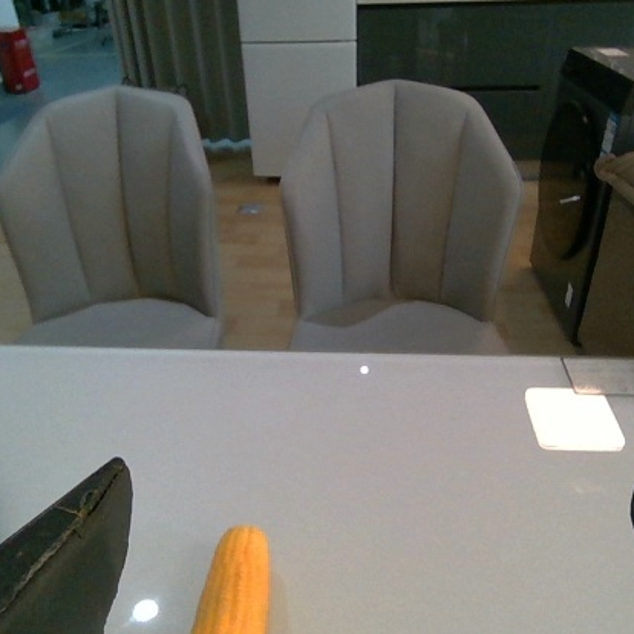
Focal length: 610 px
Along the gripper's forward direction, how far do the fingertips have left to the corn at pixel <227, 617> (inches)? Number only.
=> 6.8
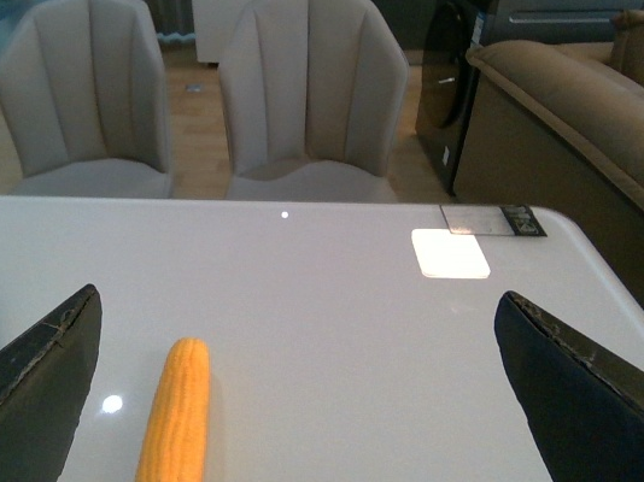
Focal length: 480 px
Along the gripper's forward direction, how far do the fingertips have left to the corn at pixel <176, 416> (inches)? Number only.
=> 6.6
